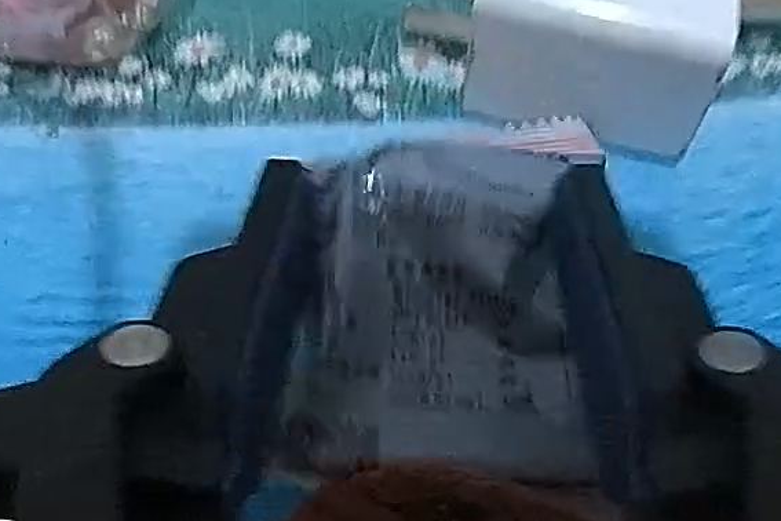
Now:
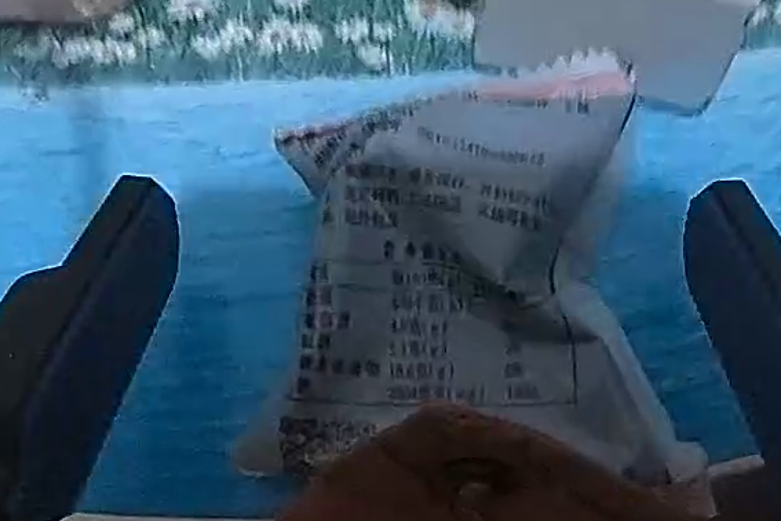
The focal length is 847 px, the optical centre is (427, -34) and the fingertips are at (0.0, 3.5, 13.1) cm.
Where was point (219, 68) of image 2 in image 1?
[222, 112]
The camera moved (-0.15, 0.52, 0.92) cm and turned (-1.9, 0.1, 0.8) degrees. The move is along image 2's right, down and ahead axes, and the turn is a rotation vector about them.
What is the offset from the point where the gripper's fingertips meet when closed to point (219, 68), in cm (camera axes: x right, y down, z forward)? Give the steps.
Match in image 1: (222, 112)
Lens distortion: too large to triangulate
Estimated depth ≈ 15.8 cm
Right of the camera = (x - centre x) × depth / focal length = (219 - 427) × 15.8 / 847 = -3.9 cm
Down from the camera = (y - centre y) × depth / focal length = (68 - (-34)) × 15.8 / 847 = 1.9 cm
From the fingertips = (right, down, depth) - fingertips = (-3.9, 1.9, 15.8) - (0.0, 3.5, 13.1) = (-3.9, -1.6, 2.7) cm
If I closed now, would that point be between the fingertips? no
